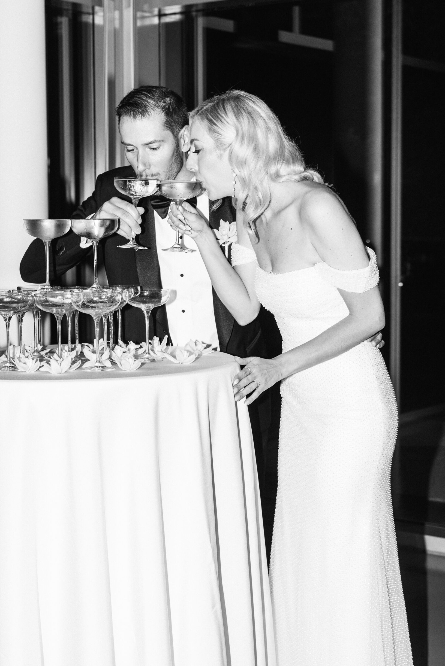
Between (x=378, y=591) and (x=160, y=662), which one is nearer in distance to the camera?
(x=160, y=662)

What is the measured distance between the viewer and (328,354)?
2.19m

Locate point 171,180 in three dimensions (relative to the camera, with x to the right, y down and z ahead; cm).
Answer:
(-15, -45, 242)

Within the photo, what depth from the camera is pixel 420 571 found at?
4051 mm

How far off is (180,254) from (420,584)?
2.06m

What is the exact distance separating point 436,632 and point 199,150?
2.21 metres

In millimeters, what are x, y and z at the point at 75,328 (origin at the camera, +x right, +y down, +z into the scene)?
(-410, -13, 2307)

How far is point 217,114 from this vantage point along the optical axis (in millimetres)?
2266

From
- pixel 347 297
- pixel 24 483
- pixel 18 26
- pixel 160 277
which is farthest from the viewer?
pixel 18 26

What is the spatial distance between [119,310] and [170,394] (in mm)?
548

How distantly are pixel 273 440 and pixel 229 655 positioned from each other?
3875 millimetres

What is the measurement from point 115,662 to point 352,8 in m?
3.96

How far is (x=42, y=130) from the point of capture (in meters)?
3.42

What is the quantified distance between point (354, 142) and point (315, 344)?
291 centimetres

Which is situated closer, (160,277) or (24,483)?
(24,483)

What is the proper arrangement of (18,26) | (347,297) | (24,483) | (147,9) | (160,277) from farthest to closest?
(147,9), (18,26), (160,277), (347,297), (24,483)

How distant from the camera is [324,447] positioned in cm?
226

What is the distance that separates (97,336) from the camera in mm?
2045

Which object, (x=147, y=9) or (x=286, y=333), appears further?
(x=147, y=9)

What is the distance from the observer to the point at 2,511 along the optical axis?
5.98 feet

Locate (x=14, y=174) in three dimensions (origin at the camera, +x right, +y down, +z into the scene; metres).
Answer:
(-0.84, -0.64, 3.33)

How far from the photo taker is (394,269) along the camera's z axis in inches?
190

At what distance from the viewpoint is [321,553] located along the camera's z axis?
226 centimetres
